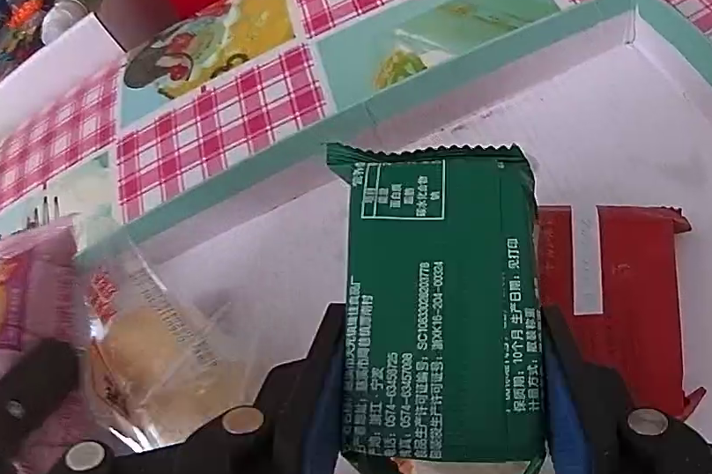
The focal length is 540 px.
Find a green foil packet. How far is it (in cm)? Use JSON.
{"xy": [445, 380], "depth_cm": 9.9}
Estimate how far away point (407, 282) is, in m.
0.11
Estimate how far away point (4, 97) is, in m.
0.31
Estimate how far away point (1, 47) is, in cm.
43.5
